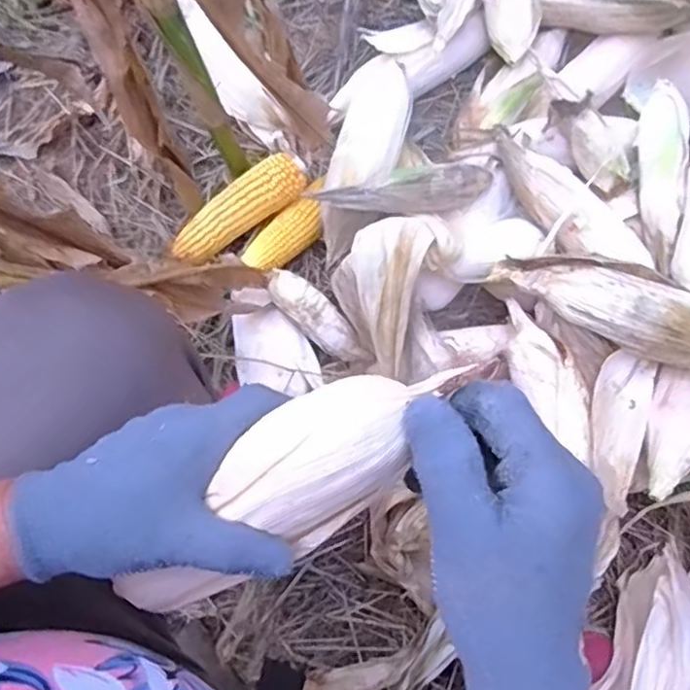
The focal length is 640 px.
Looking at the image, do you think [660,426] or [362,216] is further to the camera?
[362,216]

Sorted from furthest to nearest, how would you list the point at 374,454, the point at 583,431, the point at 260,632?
the point at 260,632
the point at 583,431
the point at 374,454

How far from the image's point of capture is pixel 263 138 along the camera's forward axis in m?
0.871

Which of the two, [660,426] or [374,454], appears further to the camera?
[660,426]

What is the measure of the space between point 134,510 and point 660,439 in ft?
1.816

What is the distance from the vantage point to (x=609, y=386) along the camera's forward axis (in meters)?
0.690

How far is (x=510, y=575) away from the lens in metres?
0.227

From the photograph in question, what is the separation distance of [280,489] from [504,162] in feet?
2.034

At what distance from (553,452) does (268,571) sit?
0.142 metres

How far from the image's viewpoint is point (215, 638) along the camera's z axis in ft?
2.481

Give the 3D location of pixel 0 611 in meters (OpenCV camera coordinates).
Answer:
(-0.206, 0.161, 0.394)

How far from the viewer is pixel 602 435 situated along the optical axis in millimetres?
635

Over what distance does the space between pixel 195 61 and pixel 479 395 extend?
500 mm

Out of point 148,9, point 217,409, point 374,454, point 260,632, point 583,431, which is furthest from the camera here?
point 260,632

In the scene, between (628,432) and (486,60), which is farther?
(486,60)

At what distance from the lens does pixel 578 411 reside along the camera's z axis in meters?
0.638

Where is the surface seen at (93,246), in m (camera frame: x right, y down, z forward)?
(-0.207, -0.081, 0.550)

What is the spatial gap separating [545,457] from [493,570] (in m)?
0.046

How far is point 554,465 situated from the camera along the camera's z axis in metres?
0.233

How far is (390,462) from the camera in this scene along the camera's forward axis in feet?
0.861

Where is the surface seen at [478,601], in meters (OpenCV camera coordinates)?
(0.050, 0.095, 0.232)

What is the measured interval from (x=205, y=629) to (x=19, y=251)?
0.495m

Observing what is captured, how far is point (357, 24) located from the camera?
2.923 ft
